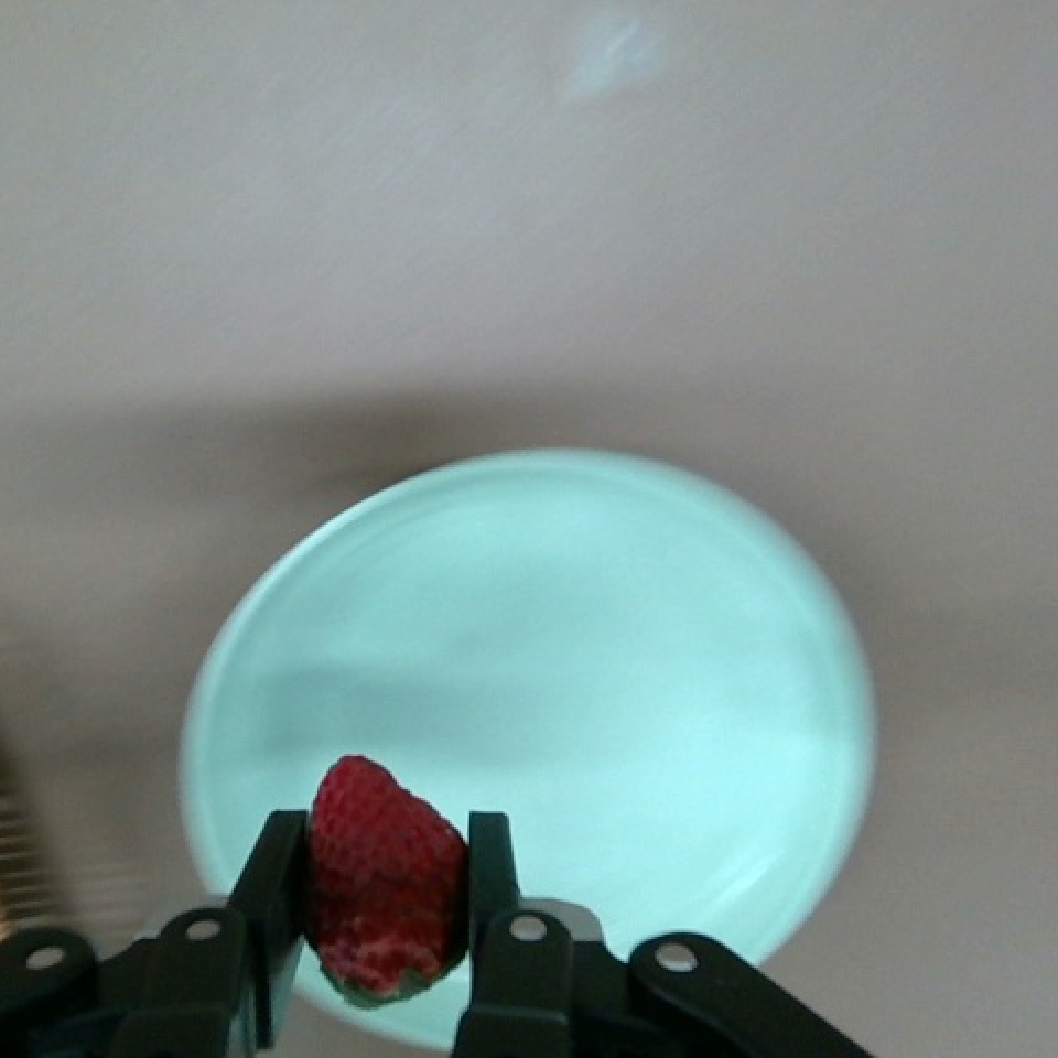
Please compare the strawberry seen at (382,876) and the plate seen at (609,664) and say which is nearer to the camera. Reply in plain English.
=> The strawberry is in front.
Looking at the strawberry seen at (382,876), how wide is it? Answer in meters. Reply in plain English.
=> Looks like 0.027 metres.
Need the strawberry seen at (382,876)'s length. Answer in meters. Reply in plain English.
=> About 0.038 metres.
